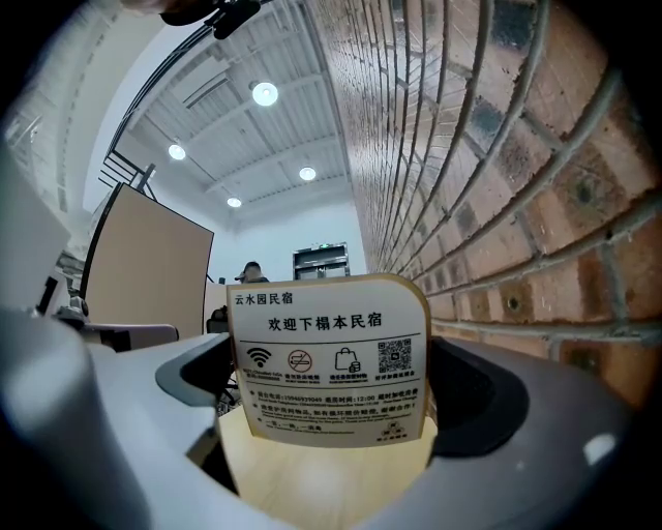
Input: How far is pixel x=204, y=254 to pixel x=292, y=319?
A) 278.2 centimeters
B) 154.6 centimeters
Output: B) 154.6 centimeters
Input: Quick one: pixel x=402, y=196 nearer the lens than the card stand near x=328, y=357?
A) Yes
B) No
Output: B) No
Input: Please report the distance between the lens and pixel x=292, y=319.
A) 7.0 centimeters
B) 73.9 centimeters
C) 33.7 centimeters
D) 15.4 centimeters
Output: A) 7.0 centimeters
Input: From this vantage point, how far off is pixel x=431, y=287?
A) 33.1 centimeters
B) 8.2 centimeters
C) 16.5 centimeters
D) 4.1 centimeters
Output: A) 33.1 centimeters
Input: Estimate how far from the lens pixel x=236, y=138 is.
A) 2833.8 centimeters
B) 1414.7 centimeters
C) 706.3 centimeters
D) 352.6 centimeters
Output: D) 352.6 centimeters
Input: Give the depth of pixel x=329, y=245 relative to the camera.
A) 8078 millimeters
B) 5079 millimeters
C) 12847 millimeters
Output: B) 5079 millimeters
